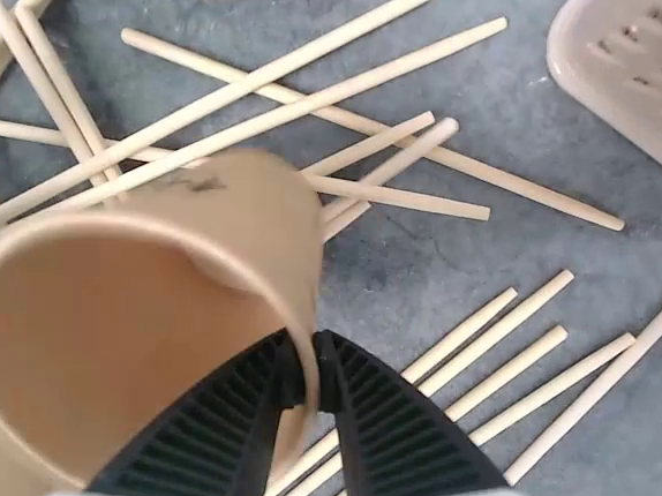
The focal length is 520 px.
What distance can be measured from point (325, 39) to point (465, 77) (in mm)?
52

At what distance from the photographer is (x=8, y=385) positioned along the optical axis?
0.425ft

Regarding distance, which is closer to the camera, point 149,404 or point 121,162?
point 149,404

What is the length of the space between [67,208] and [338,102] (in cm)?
10.7

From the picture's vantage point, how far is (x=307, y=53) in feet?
0.620

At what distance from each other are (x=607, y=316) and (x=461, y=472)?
14.1cm

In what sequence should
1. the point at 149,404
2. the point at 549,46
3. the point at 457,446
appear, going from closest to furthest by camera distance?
the point at 457,446, the point at 149,404, the point at 549,46

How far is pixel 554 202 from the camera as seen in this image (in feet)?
0.627

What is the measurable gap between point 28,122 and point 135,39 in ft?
0.175

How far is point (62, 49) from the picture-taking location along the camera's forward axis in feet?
0.651

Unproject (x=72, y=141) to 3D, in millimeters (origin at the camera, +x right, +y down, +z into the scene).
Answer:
(-91, -37, 188)

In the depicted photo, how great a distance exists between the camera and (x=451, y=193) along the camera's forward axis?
19.5cm

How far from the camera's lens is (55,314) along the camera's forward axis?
143 millimetres

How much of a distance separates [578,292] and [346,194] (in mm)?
97

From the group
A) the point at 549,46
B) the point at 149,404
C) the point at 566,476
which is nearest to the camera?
the point at 149,404

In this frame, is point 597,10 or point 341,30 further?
point 341,30

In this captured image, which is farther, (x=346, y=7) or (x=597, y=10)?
(x=346, y=7)

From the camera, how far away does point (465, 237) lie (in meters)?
0.197

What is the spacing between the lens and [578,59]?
0.183 meters

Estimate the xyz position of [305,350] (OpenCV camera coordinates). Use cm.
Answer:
(-0.6, 2.4, 11.9)

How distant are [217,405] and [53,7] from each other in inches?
6.76

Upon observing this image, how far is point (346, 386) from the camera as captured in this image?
4.32 inches

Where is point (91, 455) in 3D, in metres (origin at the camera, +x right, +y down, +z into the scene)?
(-0.062, 0.054, 0.137)
